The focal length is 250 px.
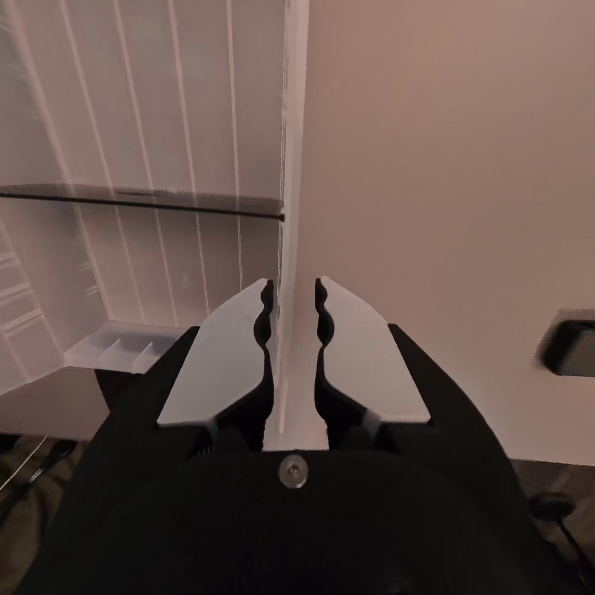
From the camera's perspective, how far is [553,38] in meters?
0.144

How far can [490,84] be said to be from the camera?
155mm

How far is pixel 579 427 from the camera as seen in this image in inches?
11.36

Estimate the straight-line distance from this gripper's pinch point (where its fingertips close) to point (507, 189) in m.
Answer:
0.172

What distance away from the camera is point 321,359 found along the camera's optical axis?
0.264 feet

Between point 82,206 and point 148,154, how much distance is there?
0.253ft

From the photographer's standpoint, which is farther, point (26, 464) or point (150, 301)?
point (26, 464)

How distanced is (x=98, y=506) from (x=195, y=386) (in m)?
0.029

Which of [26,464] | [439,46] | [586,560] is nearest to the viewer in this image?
[439,46]

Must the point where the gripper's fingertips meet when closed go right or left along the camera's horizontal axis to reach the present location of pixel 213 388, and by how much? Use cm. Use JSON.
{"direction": "left", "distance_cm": 2.3}

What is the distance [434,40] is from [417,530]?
22.8 cm

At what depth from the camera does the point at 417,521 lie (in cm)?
4.3

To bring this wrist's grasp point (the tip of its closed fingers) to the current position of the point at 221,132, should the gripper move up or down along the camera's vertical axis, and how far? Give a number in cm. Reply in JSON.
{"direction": "up", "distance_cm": 11.0}

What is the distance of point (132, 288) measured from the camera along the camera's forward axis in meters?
0.243

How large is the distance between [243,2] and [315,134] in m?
0.079

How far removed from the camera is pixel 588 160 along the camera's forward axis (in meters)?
0.169

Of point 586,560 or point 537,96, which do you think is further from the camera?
point 586,560

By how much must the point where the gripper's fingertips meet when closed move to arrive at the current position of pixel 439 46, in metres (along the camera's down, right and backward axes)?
(-0.143, 0.086, -0.004)

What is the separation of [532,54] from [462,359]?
0.756 ft

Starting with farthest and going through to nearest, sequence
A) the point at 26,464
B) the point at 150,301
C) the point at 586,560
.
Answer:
the point at 586,560 → the point at 26,464 → the point at 150,301

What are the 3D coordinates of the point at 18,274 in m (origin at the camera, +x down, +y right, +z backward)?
(-0.016, -0.199, -0.178)

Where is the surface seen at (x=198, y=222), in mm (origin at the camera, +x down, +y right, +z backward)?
(-63, -83, -209)

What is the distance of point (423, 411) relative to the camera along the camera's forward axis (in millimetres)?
65

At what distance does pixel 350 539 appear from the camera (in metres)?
0.042

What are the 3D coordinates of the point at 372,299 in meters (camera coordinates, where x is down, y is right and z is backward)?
(0.002, 0.068, -0.229)

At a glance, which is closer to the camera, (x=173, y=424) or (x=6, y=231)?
(x=173, y=424)

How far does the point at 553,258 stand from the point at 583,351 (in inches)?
4.45
